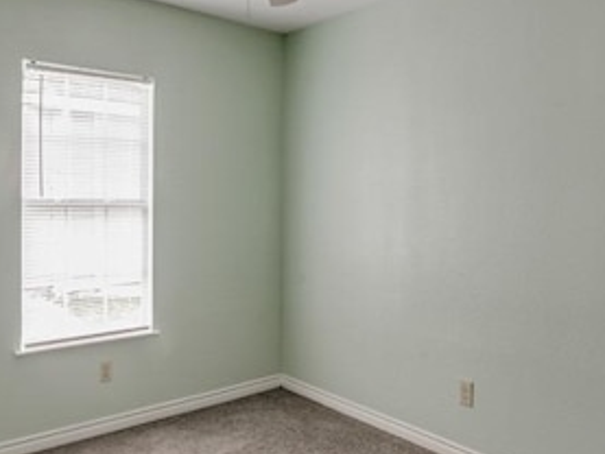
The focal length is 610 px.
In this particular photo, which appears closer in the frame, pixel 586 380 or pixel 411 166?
pixel 586 380

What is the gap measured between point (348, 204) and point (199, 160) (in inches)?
37.2

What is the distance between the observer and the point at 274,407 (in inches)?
150

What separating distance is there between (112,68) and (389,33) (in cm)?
154

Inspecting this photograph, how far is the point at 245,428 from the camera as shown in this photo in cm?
346

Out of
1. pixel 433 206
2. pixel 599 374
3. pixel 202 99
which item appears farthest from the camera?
pixel 202 99

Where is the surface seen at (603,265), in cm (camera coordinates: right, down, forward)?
(122, 15, 248)

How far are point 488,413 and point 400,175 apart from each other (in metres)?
1.28

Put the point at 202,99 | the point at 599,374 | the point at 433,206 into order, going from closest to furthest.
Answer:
1. the point at 599,374
2. the point at 433,206
3. the point at 202,99

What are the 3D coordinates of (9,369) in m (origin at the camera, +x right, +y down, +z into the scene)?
(-1.45, 0.70, 3.08)

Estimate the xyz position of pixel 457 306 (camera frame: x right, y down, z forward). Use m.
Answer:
(0.77, 0.39, 3.07)

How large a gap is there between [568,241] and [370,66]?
1526mm

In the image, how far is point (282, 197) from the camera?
4156 mm

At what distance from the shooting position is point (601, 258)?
8.17 feet

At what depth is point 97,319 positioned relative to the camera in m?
3.44

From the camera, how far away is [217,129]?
3.82 m

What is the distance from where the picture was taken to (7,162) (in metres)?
3.03

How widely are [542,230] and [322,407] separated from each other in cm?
183

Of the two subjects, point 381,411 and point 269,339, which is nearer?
point 381,411

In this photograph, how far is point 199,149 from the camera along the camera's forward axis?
3.74 metres

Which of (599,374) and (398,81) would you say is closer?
(599,374)

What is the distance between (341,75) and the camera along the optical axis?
12.1 ft

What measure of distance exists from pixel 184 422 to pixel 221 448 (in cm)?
45
